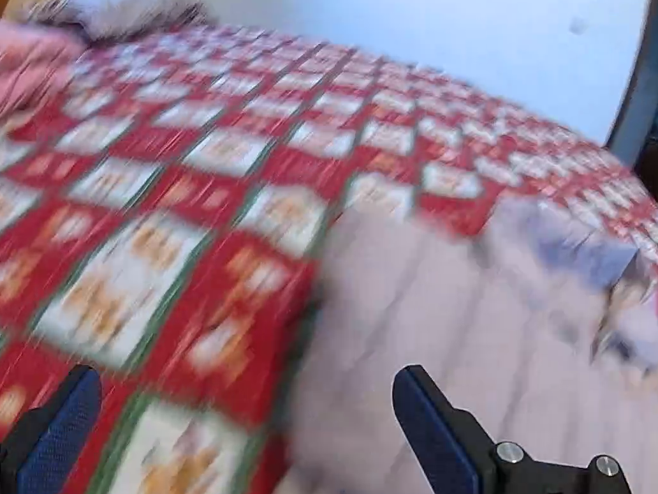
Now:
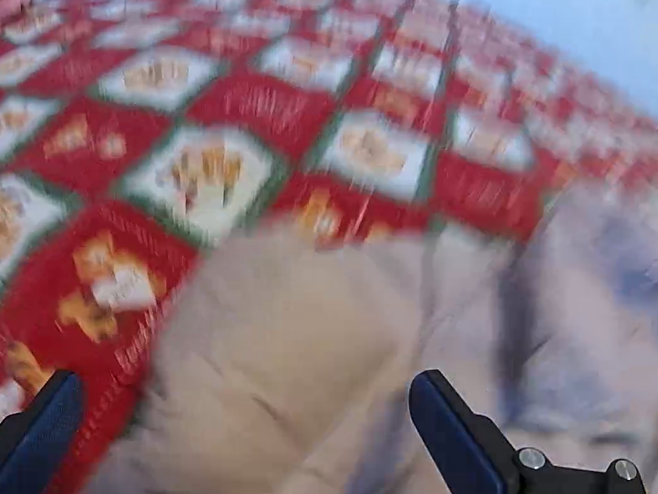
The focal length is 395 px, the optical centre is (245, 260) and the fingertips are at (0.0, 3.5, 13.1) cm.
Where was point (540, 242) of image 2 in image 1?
[483, 234]
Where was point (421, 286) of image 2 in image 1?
[402, 271]
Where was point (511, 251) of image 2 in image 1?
[469, 244]
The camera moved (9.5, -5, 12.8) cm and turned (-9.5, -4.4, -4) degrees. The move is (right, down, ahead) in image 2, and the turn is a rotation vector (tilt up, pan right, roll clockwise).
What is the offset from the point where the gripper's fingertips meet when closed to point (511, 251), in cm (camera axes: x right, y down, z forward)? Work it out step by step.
Match in image 1: (469, 244)
Lens distortion: large, but it mostly cancels out here
With the camera's turn undone = (469, 244) rotated by (9.5, 4.4, 4) degrees = (519, 193)
Shift in y = 193 − 251 = -58 px
Pixels from centre = 193 − 260 = -67 px
Depth = (focal length × move down − pixels from centre × move ahead) / shift = (395 × (-5) − (-67) × 12.8) / (-58) = (-1975 − (-857.6)) / (-58) = -1117.4 / (-58) = 19.3 cm
Right of the camera ≈ 15.5 cm
Down from the camera ≈ -0.5 cm
Offset = (right, down, depth) − fingertips = (15.5, -0.5, 19.3) − (0.0, 3.5, 13.1) = (15.5, -4.0, 6.2) cm
Is that point where the fingertips would close? no
